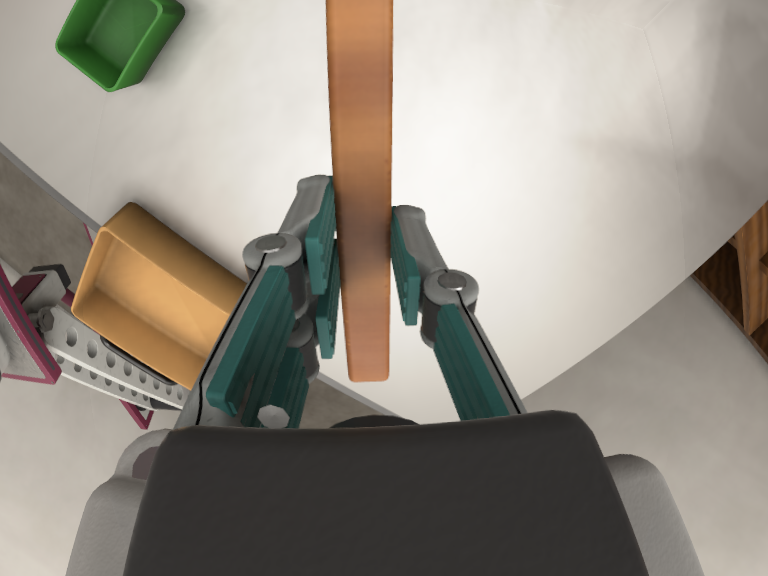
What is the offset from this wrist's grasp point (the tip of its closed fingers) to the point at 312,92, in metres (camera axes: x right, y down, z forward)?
(-0.043, -0.123, 0.107)

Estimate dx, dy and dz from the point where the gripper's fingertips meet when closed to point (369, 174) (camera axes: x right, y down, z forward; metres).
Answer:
(0.002, -0.024, -0.010)

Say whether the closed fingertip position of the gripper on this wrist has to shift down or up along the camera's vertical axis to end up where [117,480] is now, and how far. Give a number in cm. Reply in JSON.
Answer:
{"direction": "down", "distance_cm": 3.9}

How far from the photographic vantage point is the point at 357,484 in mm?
20

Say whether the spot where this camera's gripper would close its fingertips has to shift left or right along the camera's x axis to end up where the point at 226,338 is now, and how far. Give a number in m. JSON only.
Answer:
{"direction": "left", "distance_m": 0.022}

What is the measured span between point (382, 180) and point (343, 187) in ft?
0.043

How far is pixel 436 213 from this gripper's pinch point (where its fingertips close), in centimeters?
18.2

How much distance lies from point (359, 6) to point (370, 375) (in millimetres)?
152

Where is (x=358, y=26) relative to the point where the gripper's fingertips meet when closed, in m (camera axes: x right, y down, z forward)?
(-0.001, -0.063, -0.039)

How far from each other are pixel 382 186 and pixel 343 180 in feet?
0.043

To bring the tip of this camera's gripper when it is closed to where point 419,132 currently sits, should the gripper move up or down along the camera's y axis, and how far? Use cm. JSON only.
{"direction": "up", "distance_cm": 10.0}

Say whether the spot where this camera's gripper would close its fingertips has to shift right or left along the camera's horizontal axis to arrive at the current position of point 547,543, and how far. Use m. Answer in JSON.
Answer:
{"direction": "right", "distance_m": 0.016}

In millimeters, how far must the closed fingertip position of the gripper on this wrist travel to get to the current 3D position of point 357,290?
22

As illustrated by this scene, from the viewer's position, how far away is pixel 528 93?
24.5 cm

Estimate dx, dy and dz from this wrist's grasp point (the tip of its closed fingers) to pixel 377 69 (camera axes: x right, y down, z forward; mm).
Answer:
(5, -52, -30)

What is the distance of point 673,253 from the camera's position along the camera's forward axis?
1.107ft

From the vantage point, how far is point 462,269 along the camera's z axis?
1.098 feet

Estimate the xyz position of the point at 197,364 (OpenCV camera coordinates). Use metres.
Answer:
(-0.196, 0.080, 0.364)

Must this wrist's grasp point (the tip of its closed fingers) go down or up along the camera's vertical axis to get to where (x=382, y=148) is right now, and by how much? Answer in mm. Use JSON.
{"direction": "up", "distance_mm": 32}

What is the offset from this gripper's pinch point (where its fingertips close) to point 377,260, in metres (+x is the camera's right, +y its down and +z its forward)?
(0.004, 0.003, 0.010)
